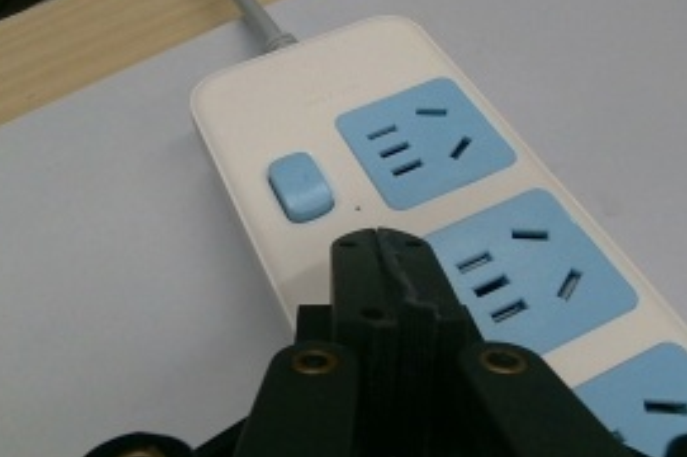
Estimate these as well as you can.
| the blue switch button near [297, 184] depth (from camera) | 12.9 centimeters |
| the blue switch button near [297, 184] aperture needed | 1.2 centimeters |
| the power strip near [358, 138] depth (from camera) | 13.8 centimeters |
